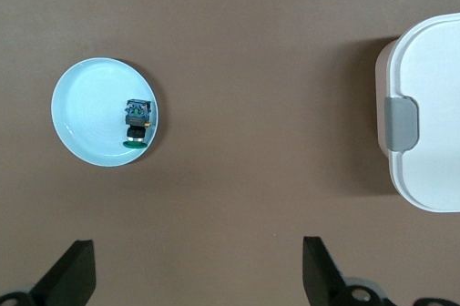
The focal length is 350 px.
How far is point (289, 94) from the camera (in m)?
0.570
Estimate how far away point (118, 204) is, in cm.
63.2
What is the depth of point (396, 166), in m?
0.427
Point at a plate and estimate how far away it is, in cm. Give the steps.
Position in the image: (91, 94)
Opposite edges: (104, 58), (104, 166)
Size in pixels = 166 - 58 = 108 px
True size ≈ 18.3 cm
Depth = focal length · true size / size in pixels = 350 · 18.3 / 108 = 59.3 cm
